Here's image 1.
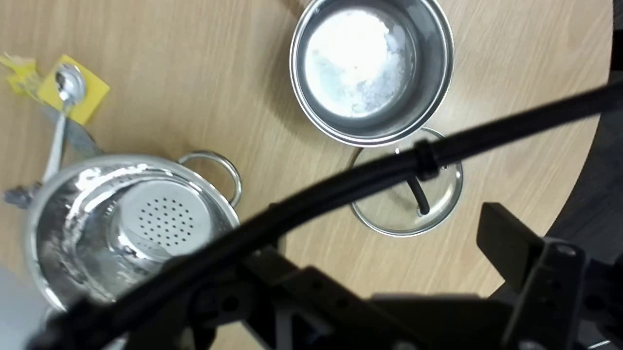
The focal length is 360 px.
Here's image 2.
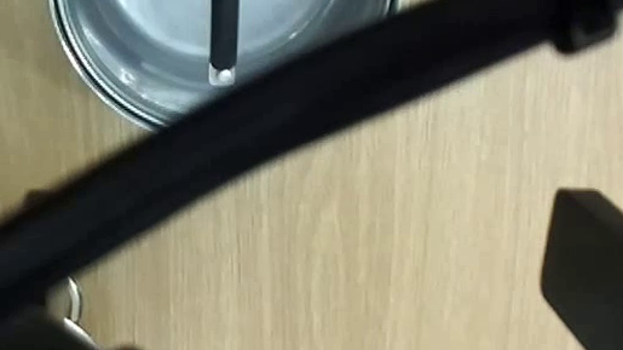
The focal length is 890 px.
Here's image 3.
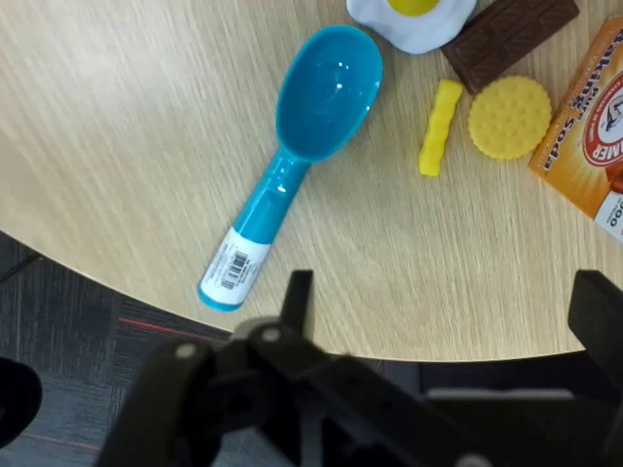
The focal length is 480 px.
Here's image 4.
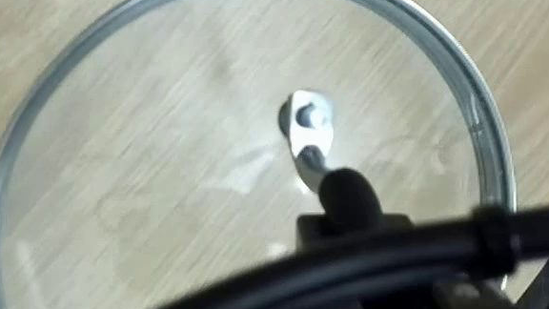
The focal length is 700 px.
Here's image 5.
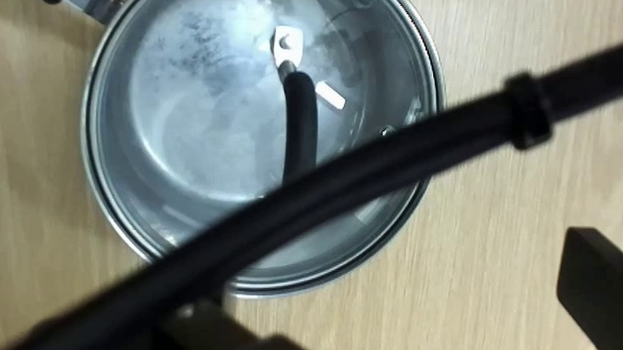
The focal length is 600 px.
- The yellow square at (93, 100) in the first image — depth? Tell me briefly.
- 44.7 centimeters from the camera.
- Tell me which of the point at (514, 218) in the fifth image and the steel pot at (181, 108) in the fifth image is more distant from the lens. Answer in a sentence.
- The more distant is the point at (514, 218) in the fifth image.
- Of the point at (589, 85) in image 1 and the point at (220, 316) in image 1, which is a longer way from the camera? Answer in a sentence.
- My answer is the point at (589, 85) in image 1.
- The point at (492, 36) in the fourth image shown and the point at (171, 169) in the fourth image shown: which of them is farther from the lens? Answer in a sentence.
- I'd go with the point at (492, 36) in the fourth image shown.
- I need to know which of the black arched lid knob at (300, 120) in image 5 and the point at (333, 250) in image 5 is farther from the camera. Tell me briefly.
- Farther: the point at (333, 250) in image 5
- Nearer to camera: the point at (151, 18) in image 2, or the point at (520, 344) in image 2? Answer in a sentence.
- It's the point at (151, 18) in image 2.
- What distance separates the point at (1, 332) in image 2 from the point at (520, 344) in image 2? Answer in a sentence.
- It's about 60.1 centimeters.
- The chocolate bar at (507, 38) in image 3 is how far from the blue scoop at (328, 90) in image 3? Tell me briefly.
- About 9.9 centimeters.
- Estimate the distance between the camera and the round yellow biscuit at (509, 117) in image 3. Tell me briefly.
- Depth: 26.3 centimeters.
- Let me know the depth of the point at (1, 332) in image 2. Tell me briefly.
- Depth: 10.8 centimeters.
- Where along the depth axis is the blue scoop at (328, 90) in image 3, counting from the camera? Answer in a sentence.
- That's 25.3 centimeters.
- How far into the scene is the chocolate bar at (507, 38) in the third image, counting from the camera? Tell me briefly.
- 24.6 centimeters, roughly.
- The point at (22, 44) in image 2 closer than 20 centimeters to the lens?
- No
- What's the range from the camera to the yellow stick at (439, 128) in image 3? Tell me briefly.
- Looks like 26.3 centimeters.
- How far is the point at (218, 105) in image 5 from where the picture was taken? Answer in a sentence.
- I'd estimate 37.0 centimeters.
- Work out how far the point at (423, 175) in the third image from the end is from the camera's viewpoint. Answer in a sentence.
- It's about 28.4 centimeters away.
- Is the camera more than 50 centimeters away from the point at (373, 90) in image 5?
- No
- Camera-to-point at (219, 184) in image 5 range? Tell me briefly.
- Close to 38.3 centimeters.
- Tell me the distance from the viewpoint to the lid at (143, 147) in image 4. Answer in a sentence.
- It's 28.0 centimeters away.
